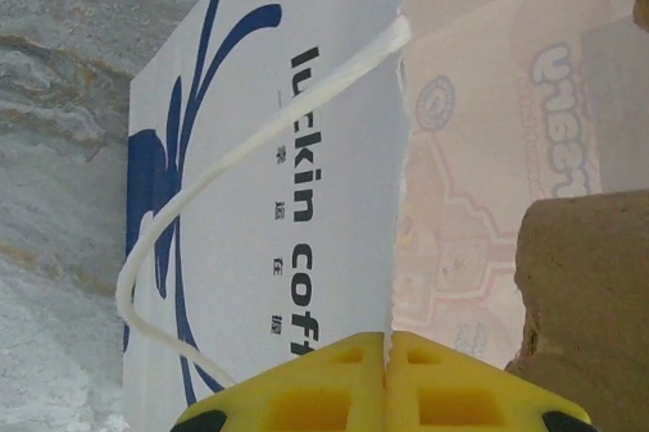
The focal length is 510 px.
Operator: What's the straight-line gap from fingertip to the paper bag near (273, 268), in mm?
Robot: About 65 mm.
